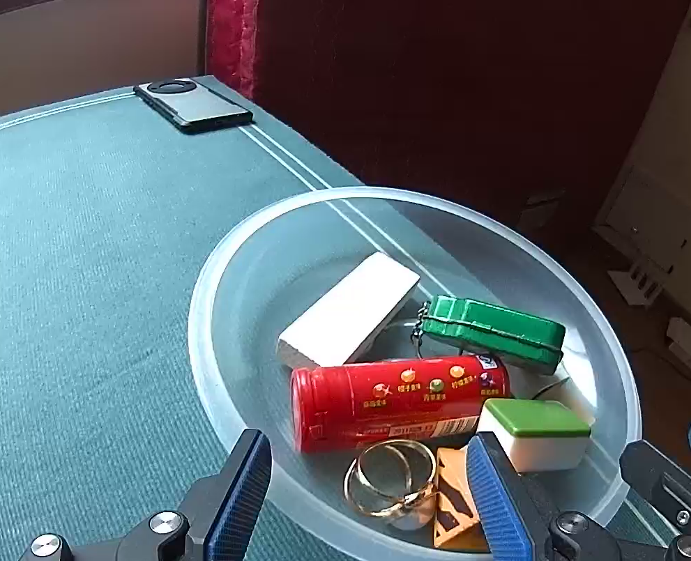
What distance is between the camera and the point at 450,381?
16.4cm

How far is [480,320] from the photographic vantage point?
177 mm

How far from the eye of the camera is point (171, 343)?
0.630 ft

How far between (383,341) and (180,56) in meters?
0.606

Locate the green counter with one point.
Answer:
(17, 286)

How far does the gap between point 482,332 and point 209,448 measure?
0.406ft

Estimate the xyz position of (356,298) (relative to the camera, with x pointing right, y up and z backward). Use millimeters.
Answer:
(6, -9, -214)

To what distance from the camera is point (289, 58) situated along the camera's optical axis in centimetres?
44.9

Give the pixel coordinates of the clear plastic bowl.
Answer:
(254, 272)

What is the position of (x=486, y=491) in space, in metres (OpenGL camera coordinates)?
(0.036, -0.053, -0.095)

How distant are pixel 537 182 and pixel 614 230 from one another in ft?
3.192

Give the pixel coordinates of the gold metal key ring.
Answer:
(391,485)

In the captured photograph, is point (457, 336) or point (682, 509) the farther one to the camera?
point (457, 336)

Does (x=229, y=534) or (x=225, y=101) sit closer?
(x=229, y=534)

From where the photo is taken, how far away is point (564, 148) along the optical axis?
1036 millimetres

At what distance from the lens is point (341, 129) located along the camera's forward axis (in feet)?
1.828

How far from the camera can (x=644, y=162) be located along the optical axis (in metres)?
1.468

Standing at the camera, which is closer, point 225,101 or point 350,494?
point 350,494

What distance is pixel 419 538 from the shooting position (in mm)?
134

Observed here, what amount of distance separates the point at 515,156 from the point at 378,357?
2.735 feet
